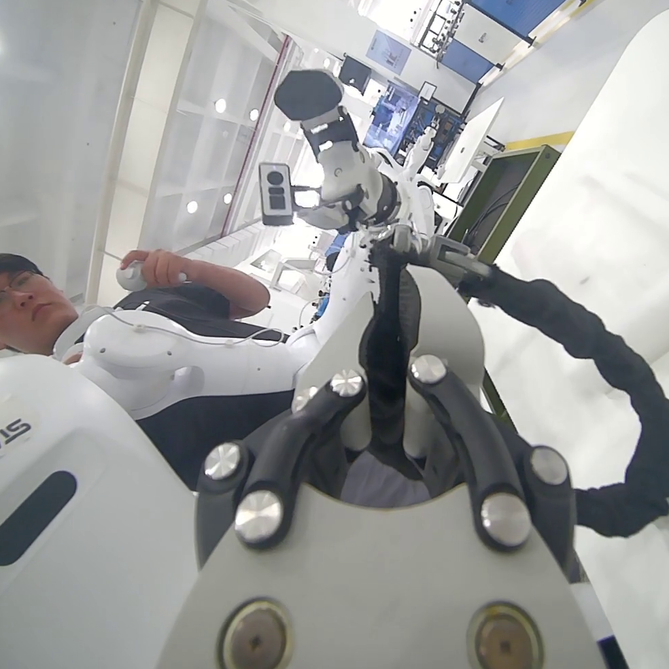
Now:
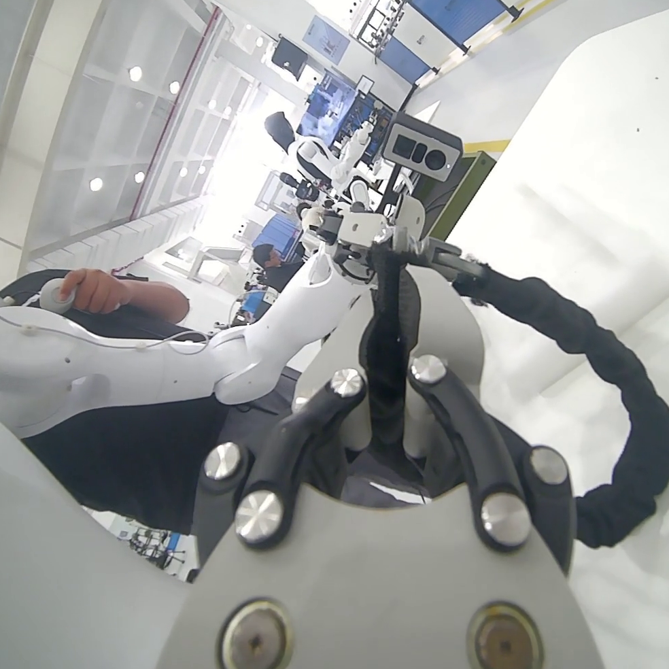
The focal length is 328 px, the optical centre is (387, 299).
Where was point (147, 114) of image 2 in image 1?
[232, 141]
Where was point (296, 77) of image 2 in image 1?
[361, 91]
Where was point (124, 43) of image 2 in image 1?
[209, 79]
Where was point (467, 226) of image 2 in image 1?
[530, 223]
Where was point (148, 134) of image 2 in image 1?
[233, 159]
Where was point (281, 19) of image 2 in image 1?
[345, 38]
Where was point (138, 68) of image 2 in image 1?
[222, 100]
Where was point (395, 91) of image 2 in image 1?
[458, 93]
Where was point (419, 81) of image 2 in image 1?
[482, 79]
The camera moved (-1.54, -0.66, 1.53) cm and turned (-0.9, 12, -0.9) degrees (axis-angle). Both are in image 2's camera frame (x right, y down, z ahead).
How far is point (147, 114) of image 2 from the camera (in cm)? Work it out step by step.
Match in image 1: (232, 141)
Lens distortion: too large to triangulate
Estimated depth ≈ 473.2 cm
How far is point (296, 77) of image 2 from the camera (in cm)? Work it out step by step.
Match in image 1: (361, 91)
Lens distortion: too large to triangulate
Estimated depth ≈ 507.3 cm
